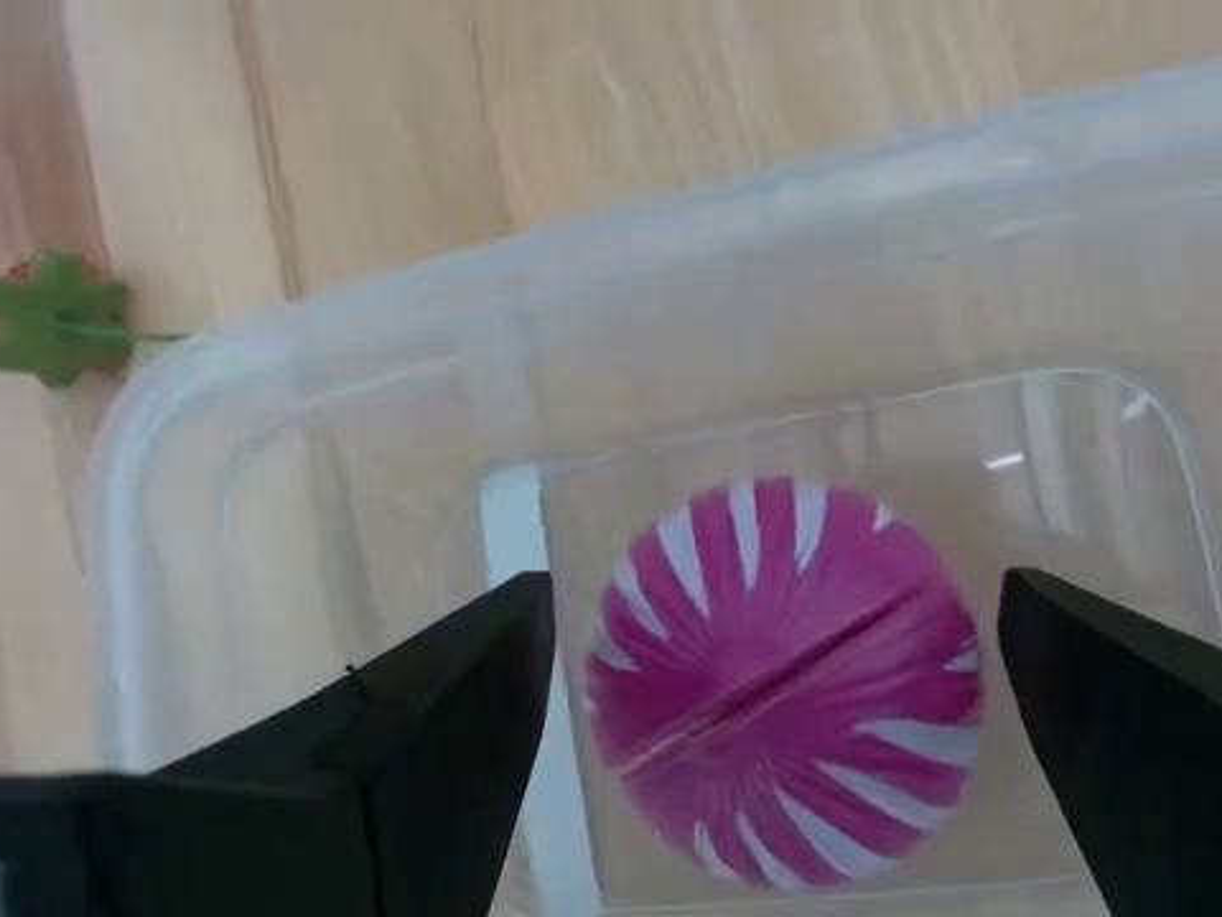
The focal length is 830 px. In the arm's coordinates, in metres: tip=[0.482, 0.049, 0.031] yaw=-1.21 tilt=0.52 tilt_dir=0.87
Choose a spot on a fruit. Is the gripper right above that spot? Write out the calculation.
Fruit: pixel (782, 673)
Going straight down, the gripper lands at: (774, 604)
Offset right in the image ≈ 0.003 m
Offset up in the image ≈ -0.007 m
Image right, in the arm's axes = (cos(yaw), sin(yaw)) = (cos(-1.21), sin(-1.21)) = (0.353, -0.936)
Image up, in the arm's axes = (-sin(yaw), cos(yaw)) = (0.936, 0.353)
Move = offset right × image right + offset up × image up = 0.003 × (0.353, -0.936) + (-0.007) × (0.936, 0.353) = (-0.005, -0.005) m
Goal = tip + move = (0.482, 0.049) + (-0.005, -0.005) = (0.477, 0.044) m
Length of the move = √((-0.005)² + (-0.005)²) = 0.007 m
Lined up (within 0.02 m)? 0.007 < 0.02, so yes
